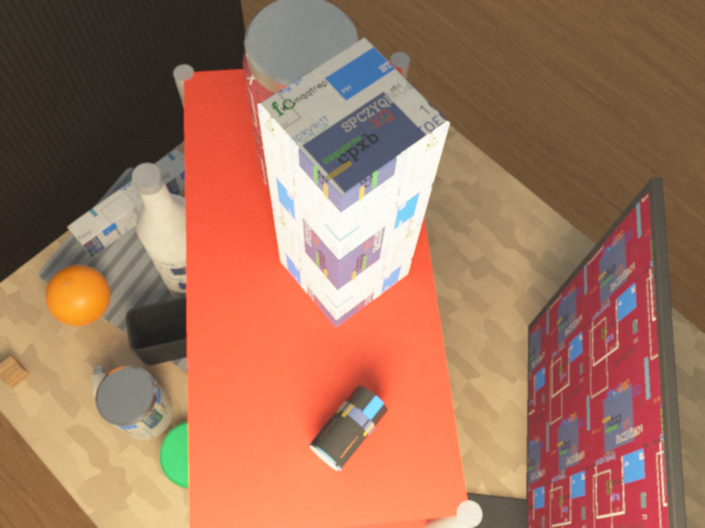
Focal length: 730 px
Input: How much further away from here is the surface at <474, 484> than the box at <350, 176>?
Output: around 625 mm
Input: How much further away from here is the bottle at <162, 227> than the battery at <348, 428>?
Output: around 386 mm
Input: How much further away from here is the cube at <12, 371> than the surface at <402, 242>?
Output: around 514 mm
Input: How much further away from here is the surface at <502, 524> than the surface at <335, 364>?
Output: around 432 mm
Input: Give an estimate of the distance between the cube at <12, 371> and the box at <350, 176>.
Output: around 798 mm
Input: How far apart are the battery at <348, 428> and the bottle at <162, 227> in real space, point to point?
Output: around 466 mm
